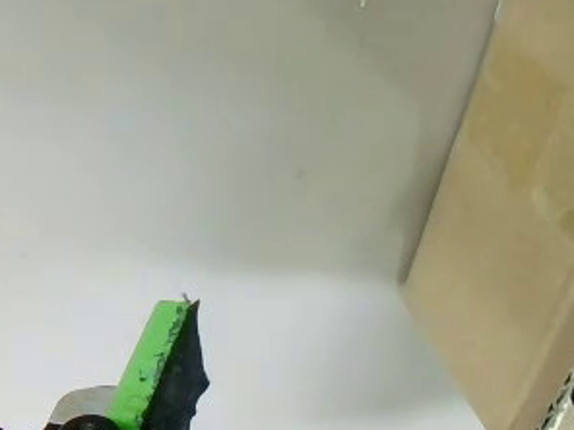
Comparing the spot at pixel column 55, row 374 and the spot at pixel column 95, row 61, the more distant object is the spot at pixel column 55, row 374.
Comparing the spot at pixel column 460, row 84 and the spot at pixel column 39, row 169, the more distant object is the spot at pixel column 460, row 84.
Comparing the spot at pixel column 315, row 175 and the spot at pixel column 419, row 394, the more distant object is the spot at pixel column 419, row 394.
